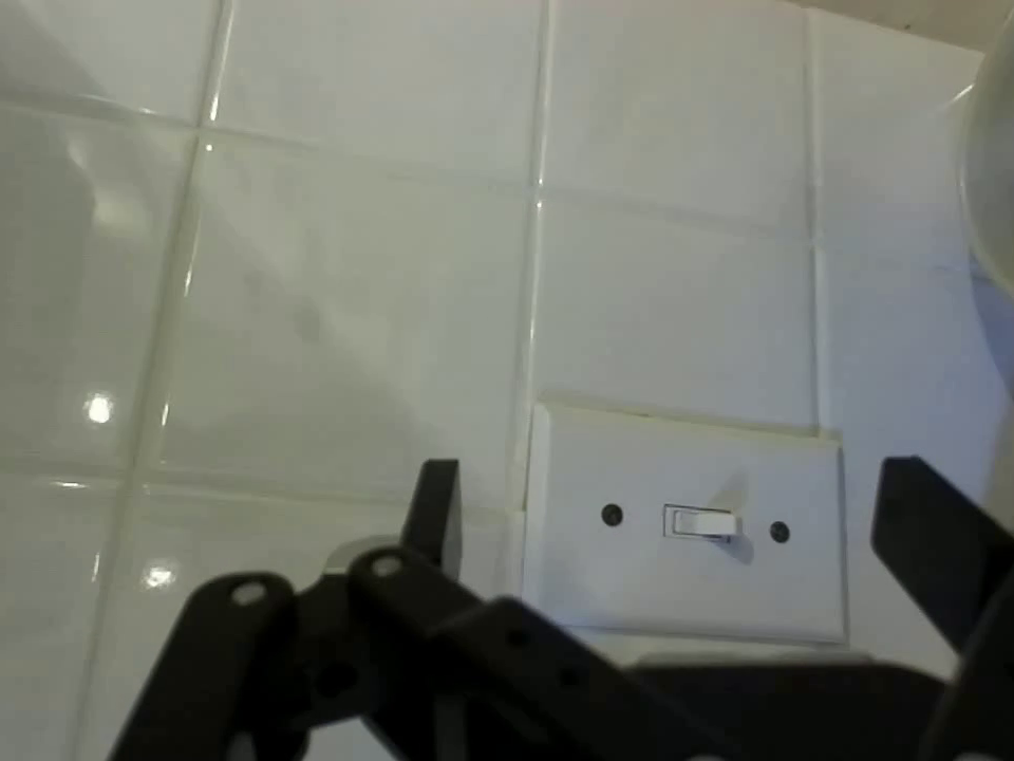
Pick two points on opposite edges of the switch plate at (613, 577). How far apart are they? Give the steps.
Real span ~ 6.9 cm
Edge pixels: (680, 635), (697, 424)
Span in the image = sqrt((697 - 680)**2 + (635 - 424)**2) = 212 px
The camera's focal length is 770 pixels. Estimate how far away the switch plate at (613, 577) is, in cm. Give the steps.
Depth = focal length * real span / span in the image = 770 * 6.9 / 212 = 25.1 cm
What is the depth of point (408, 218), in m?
0.263
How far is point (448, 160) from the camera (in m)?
0.271
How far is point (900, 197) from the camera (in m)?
0.313
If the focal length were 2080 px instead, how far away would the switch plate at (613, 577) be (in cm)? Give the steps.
Depth = focal length * real span / span in the image = 2080 * 6.9 / 212 = 67.7 cm
